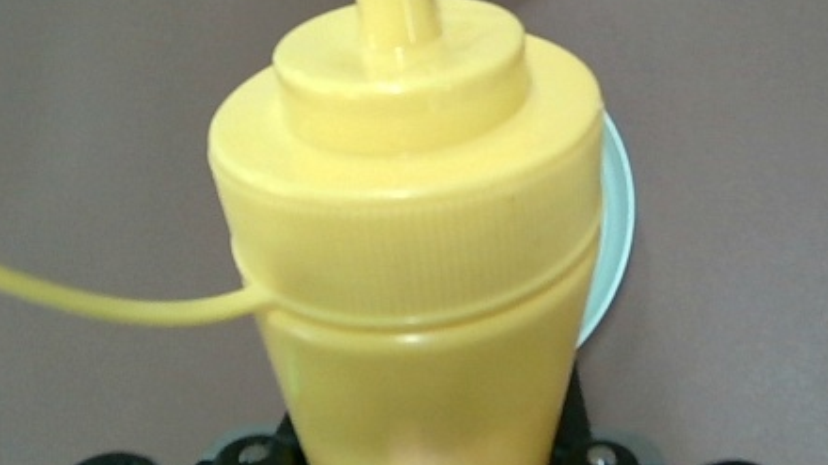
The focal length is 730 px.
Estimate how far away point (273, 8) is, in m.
0.505
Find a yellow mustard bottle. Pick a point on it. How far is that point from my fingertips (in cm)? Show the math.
Where the fingertips would meet: pixel (451, 398), depth ≈ 16.4 cm
Yellow mustard bottle: pixel (405, 168), depth ≈ 9.4 cm
Forward = object depth − fingertip depth = 9.4 − 16.4 = -7.0 cm
Right of the fingertips ≈ -0.1 cm
Down from the fingertips ≈ -5.5 cm
Straight-line distance = √(forward² + right² + down²) = √((-7.0)² + (-0.1)² + (-5.5)²) = 8.9 cm
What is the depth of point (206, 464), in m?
0.119
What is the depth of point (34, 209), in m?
0.493
